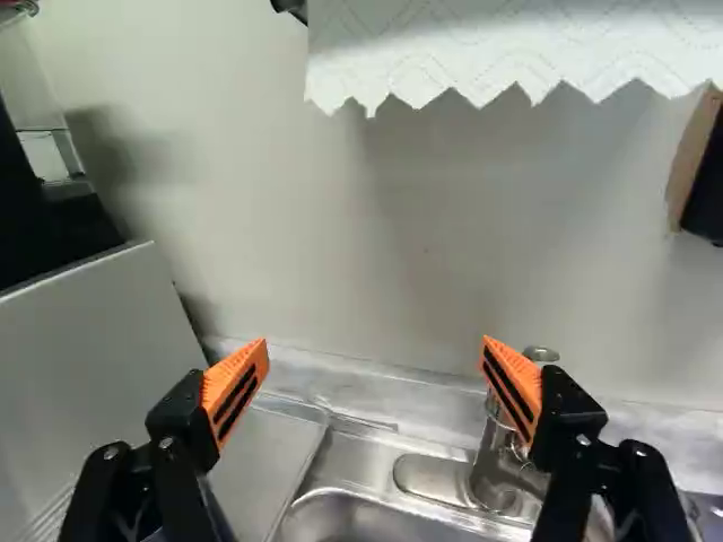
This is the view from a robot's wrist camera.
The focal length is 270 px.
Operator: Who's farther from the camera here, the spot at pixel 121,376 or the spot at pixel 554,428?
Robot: spot at pixel 121,376
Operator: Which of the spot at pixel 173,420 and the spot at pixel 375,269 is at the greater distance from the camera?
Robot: spot at pixel 375,269
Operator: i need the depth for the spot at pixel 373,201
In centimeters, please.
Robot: 34.2
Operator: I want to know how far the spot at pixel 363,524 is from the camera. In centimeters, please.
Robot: 37.3
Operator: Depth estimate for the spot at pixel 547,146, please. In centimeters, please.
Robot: 26.7
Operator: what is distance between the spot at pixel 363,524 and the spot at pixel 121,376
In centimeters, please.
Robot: 38.5
